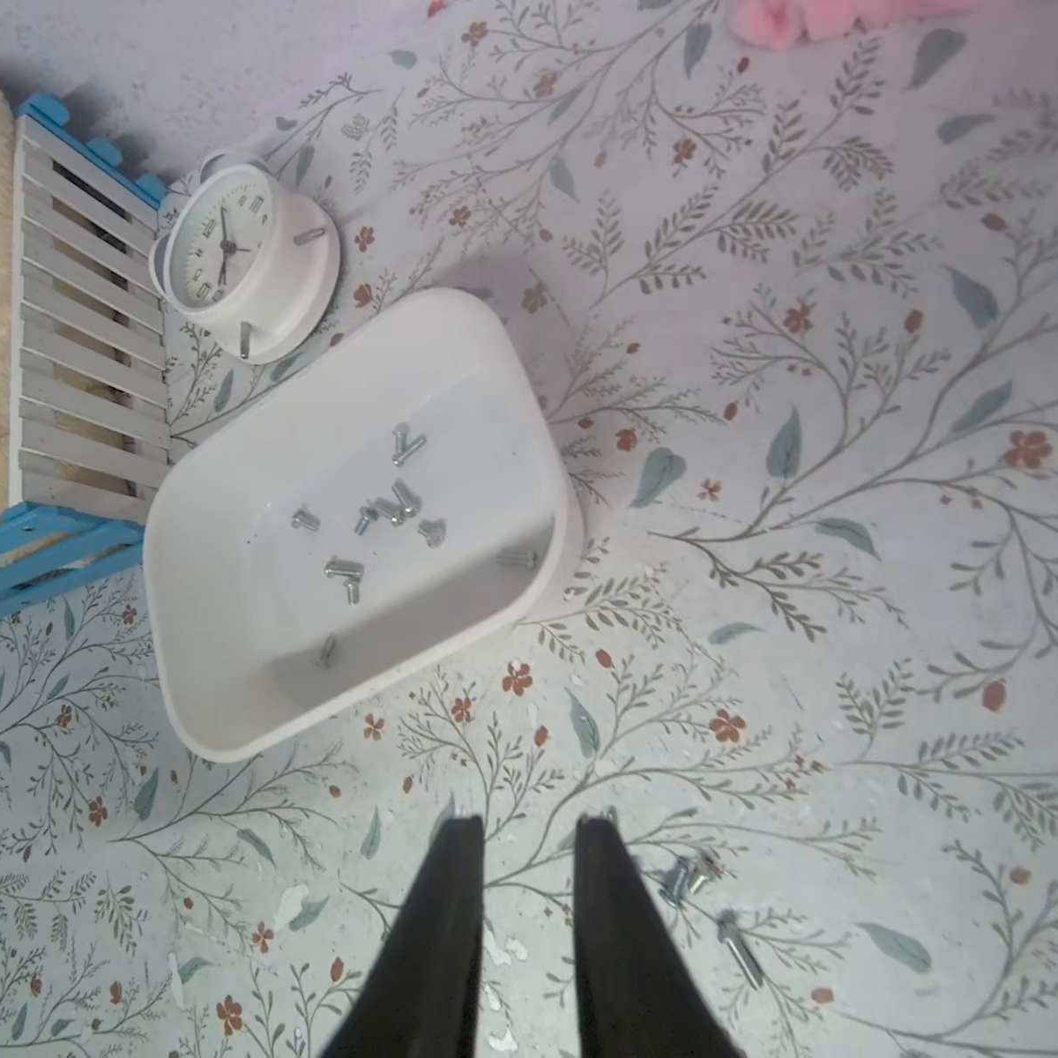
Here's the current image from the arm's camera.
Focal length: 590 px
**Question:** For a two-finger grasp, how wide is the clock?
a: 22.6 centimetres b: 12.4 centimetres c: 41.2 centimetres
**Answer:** b

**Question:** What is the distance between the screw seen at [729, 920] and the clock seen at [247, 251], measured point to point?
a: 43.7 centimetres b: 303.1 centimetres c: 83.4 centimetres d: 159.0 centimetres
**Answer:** a

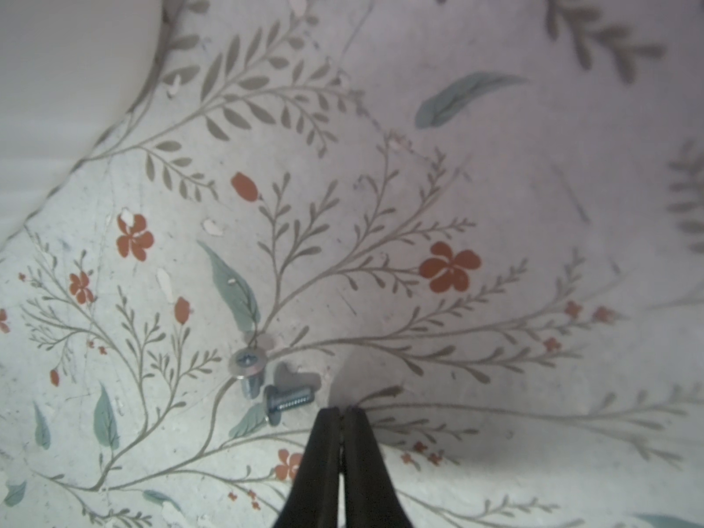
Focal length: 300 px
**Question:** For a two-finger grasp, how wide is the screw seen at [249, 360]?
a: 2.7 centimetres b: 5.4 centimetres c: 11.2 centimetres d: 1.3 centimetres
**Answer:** d

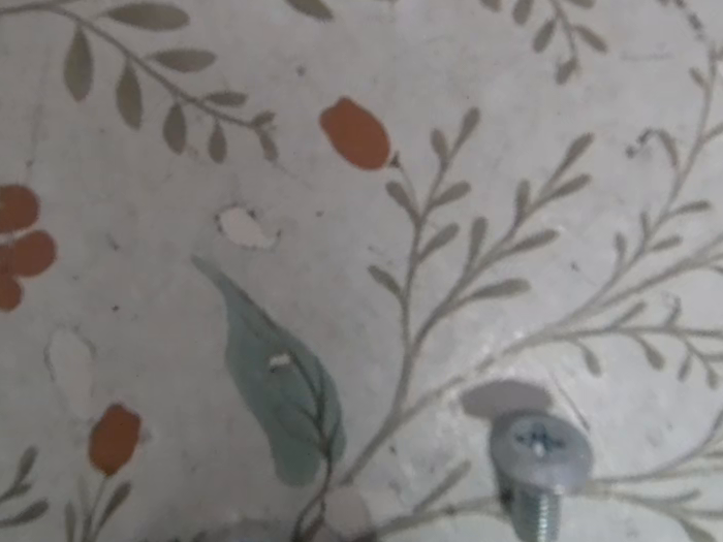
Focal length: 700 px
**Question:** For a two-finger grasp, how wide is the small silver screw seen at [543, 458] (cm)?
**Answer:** 1.2 centimetres

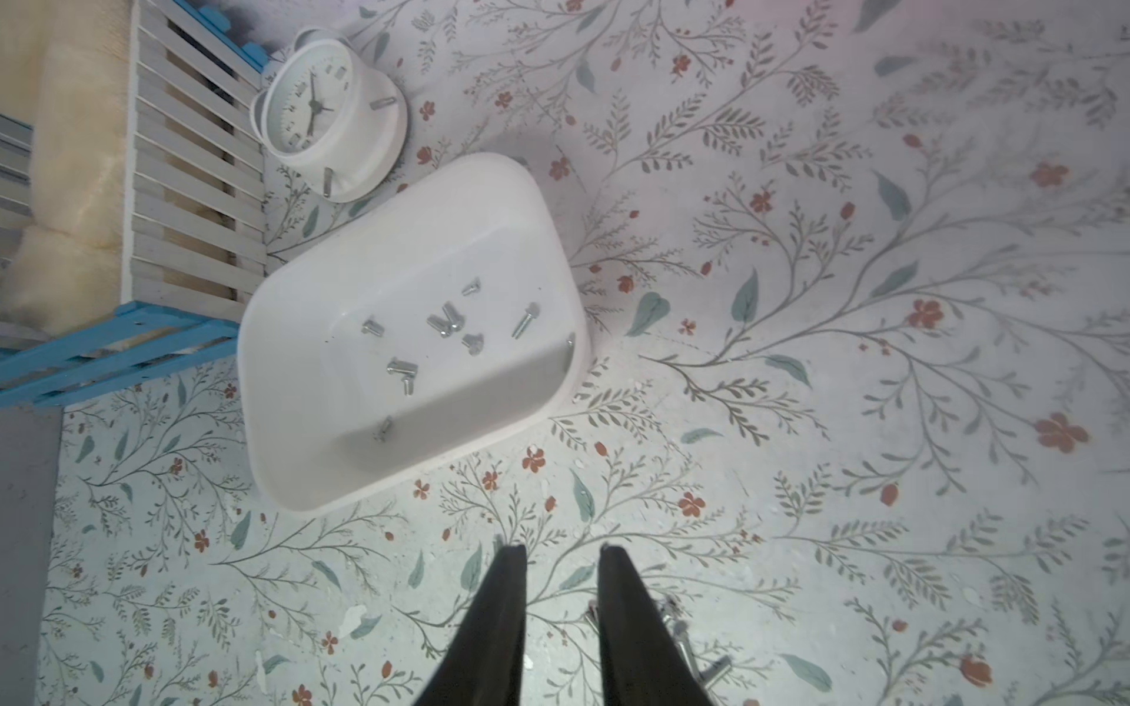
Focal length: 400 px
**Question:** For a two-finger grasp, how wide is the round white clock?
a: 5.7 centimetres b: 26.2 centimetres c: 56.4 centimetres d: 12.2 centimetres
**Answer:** d

